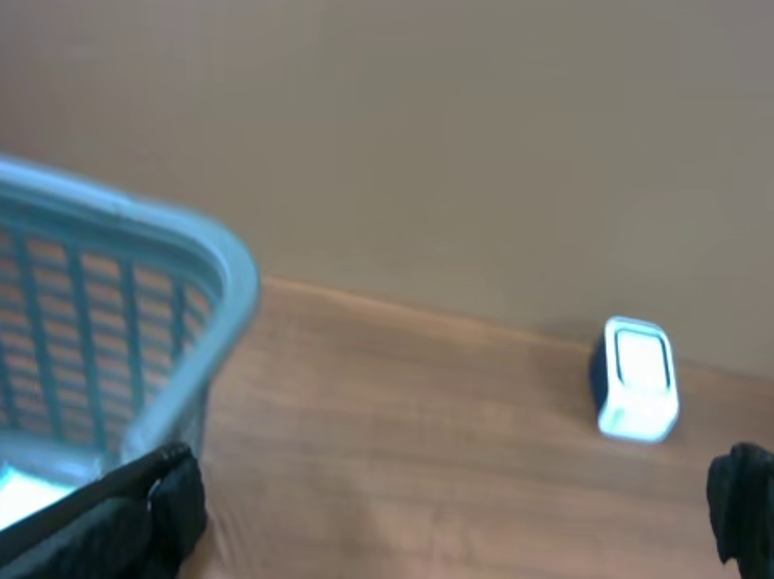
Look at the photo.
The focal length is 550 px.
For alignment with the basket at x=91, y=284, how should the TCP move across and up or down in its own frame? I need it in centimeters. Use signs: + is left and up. [+24.4, -8.7]
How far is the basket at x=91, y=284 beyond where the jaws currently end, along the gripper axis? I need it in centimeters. 24.4
